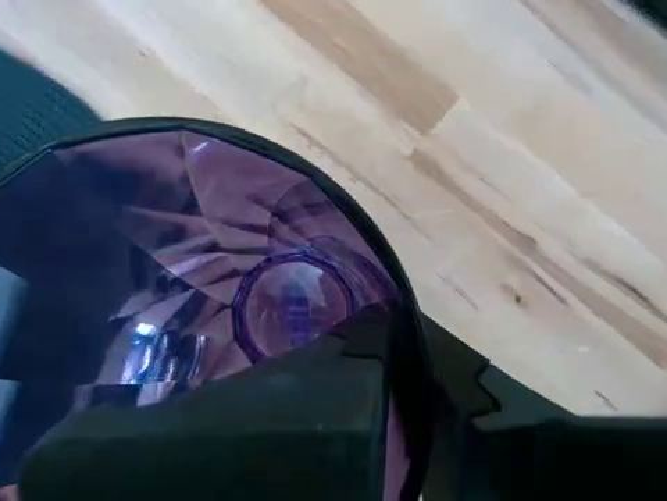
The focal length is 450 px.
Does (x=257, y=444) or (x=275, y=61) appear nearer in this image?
(x=257, y=444)

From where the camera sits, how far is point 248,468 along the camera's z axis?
0.114ft

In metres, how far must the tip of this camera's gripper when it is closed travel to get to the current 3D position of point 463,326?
0.142

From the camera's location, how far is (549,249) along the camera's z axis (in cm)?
23.7

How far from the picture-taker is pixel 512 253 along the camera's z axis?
23.8cm

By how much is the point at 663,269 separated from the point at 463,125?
5.26 inches

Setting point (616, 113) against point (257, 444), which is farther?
point (616, 113)

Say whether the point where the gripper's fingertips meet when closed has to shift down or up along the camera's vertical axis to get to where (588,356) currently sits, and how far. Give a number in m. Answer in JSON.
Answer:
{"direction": "down", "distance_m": 0.039}

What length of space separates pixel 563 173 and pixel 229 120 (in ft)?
0.597

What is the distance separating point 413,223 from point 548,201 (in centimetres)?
7.4

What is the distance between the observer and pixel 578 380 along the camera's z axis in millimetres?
235

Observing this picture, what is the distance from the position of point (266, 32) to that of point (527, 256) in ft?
0.608

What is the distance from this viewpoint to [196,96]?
245mm

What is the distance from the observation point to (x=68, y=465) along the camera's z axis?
0.035 meters

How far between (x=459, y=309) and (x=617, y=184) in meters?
0.110

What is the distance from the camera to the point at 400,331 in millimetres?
89

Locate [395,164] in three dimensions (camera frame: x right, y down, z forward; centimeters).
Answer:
(3.3, -4.6, 24.0)

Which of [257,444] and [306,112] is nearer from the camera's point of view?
[257,444]

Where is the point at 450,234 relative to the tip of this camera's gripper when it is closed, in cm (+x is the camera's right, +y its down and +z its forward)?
(4.8, -2.7, 13.0)

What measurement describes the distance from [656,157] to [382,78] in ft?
0.509

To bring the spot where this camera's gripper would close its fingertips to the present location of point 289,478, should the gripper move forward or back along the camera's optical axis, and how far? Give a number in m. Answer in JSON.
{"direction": "back", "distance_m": 0.074}

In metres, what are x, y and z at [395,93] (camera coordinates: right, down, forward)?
(0.034, -0.084, 0.241)

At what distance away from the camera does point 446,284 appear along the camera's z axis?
23.9cm

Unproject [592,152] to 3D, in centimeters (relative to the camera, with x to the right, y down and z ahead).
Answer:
(14.1, -5.3, 23.7)

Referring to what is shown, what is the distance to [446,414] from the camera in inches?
2.54
